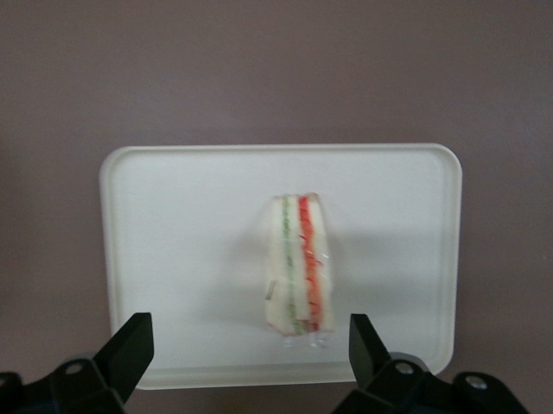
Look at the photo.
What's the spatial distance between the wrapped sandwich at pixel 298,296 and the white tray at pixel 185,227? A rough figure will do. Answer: 148 millimeters
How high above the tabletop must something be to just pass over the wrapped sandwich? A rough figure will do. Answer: 99 millimeters
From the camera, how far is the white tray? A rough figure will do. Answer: 359 millimeters
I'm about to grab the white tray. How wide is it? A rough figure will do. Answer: 268 millimeters
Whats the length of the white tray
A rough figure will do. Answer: 385 millimeters
